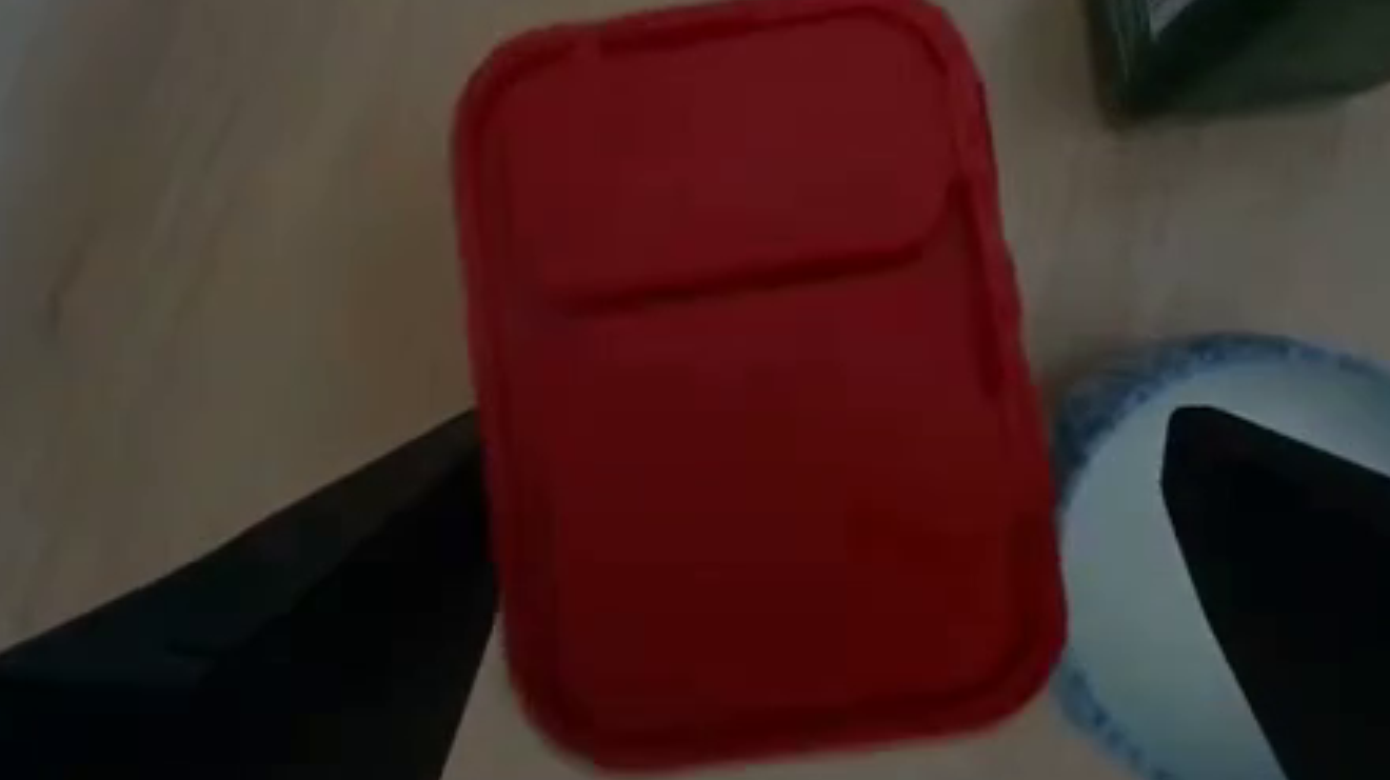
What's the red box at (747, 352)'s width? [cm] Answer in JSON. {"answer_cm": 4.5}
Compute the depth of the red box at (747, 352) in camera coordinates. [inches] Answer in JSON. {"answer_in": 3.3}
